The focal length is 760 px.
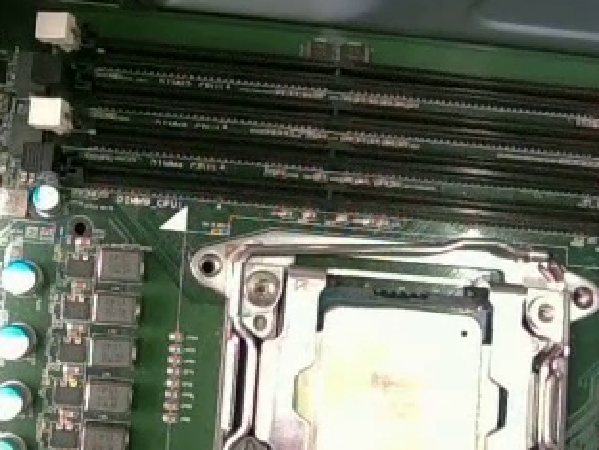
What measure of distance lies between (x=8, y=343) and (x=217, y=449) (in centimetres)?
5.5

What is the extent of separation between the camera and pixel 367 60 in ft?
0.65

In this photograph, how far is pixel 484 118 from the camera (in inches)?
7.89

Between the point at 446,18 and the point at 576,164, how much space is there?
0.163ft

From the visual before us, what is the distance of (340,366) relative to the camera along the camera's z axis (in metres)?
0.18

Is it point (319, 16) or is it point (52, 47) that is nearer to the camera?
point (52, 47)

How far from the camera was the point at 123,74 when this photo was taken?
18.4cm

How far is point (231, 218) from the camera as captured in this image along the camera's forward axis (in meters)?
0.19

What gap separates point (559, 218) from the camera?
0.660 ft

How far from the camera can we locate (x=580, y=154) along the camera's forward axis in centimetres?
20.3

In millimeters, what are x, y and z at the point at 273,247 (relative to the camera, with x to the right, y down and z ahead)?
(-7, 5, 185)

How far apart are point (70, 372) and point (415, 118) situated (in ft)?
0.35

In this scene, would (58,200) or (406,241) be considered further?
(406,241)

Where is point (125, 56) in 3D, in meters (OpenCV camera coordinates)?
(-0.043, -0.041, 0.183)

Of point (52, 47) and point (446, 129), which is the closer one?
point (52, 47)

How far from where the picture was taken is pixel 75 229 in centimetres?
17.9

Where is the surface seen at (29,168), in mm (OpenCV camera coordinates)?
(-60, -13, 163)

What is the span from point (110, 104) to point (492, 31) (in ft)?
0.32

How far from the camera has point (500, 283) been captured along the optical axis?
0.631 feet

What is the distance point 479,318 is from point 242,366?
5.8 centimetres

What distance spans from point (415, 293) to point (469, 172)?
34 millimetres
